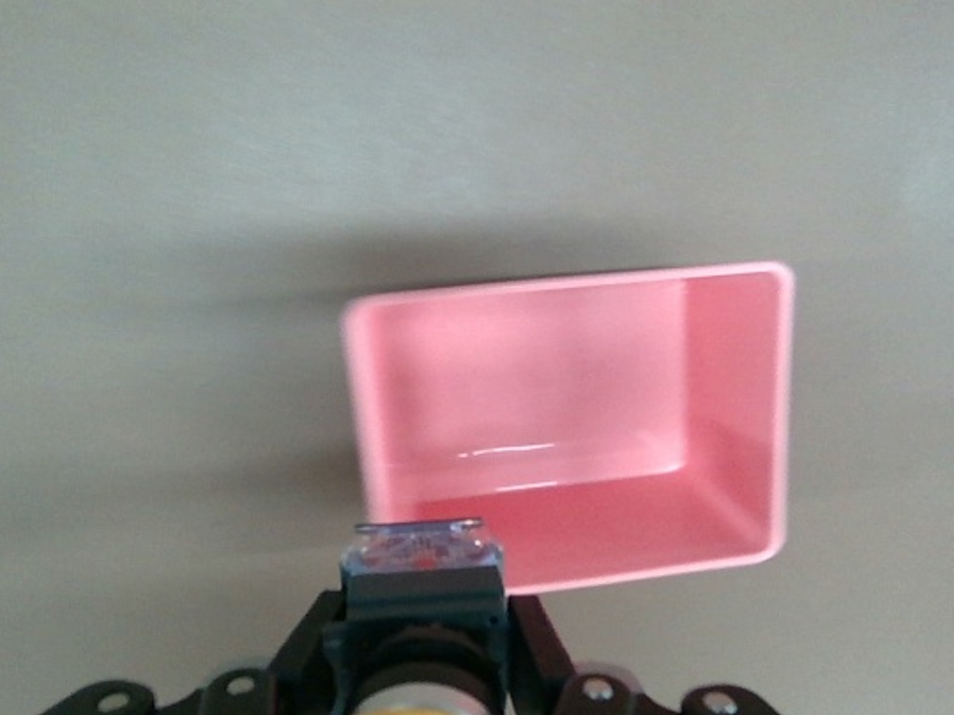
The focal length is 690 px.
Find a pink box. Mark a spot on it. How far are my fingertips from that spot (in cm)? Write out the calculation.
Where the fingertips would meet: pixel (434, 632), depth ≈ 16.4 cm
Pink box: pixel (599, 415), depth ≈ 30.1 cm
Ahead = object depth − fingertip depth = 30.1 − 16.4 = 13.7 cm
Right of the fingertips ≈ 6.4 cm
Down from the fingertips ≈ -4.6 cm
Straight-line distance = √(ahead² + right² + down²) = √(13.7² + 6.4² + (-4.6)²) = 15.8 cm
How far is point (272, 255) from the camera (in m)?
0.272
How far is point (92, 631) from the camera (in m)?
0.299
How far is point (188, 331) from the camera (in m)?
0.275
